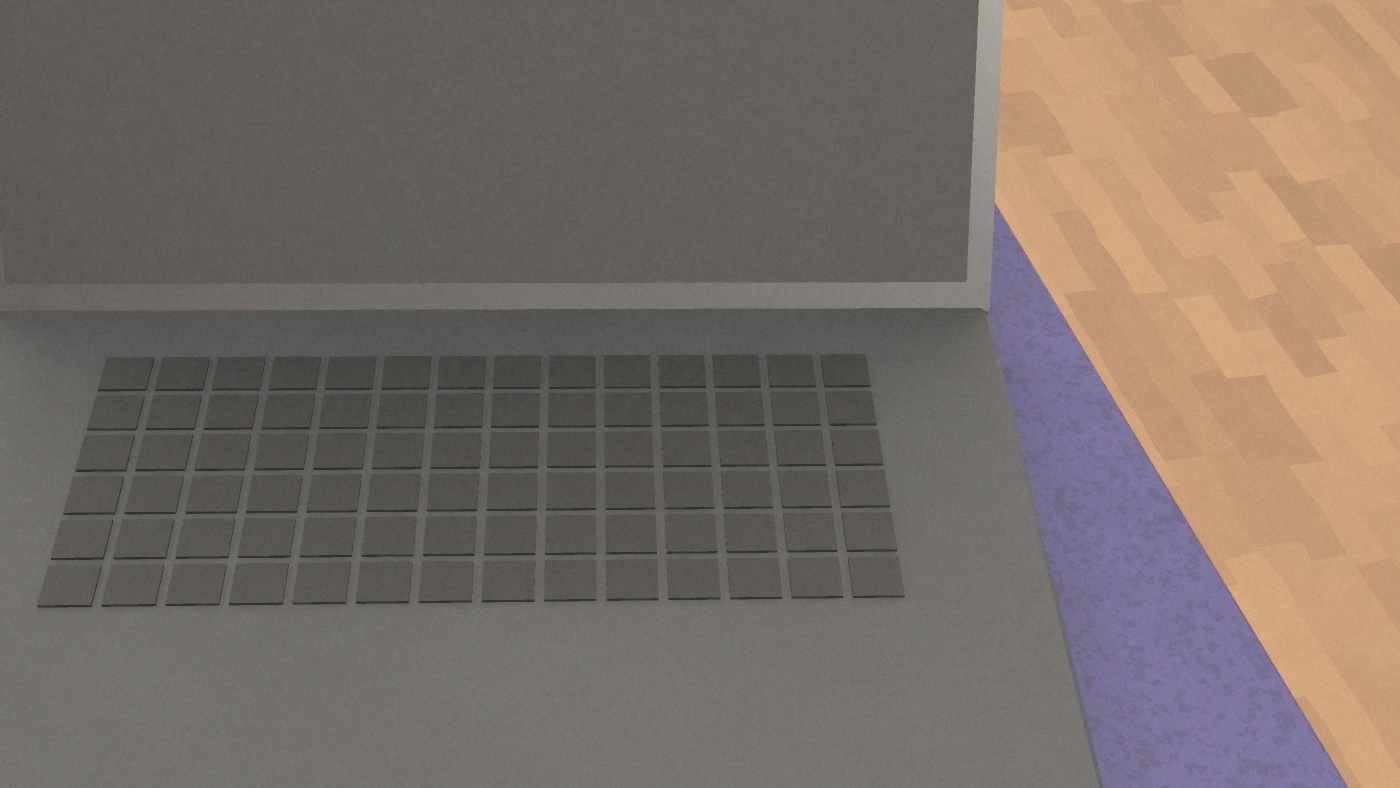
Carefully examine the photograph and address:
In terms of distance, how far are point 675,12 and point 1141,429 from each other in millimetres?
1379

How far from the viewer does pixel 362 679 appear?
54.0 cm

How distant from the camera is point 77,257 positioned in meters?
0.65

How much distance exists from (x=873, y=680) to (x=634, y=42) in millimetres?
240

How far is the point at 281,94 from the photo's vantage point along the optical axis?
2.098 feet

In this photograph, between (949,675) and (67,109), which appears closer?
(949,675)

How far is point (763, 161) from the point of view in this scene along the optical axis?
654 millimetres

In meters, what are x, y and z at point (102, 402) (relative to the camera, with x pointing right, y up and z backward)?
(-0.200, -0.003, -0.620)

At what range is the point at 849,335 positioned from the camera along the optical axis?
0.66m

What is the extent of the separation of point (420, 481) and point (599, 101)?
5.89 inches

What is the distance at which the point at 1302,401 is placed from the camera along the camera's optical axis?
1965 mm

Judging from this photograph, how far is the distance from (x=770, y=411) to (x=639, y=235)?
0.08 m

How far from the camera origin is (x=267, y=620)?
0.56 meters

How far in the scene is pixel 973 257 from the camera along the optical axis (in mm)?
668

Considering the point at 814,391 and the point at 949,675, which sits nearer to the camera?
the point at 949,675

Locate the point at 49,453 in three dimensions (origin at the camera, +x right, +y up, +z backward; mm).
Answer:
(-212, -19, -603)

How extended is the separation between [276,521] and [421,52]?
0.564 ft

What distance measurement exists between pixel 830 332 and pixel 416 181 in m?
0.16

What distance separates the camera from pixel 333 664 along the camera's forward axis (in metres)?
0.54

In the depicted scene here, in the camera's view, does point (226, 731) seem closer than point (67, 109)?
Yes

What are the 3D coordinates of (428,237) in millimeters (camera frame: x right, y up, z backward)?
(-96, 55, -654)
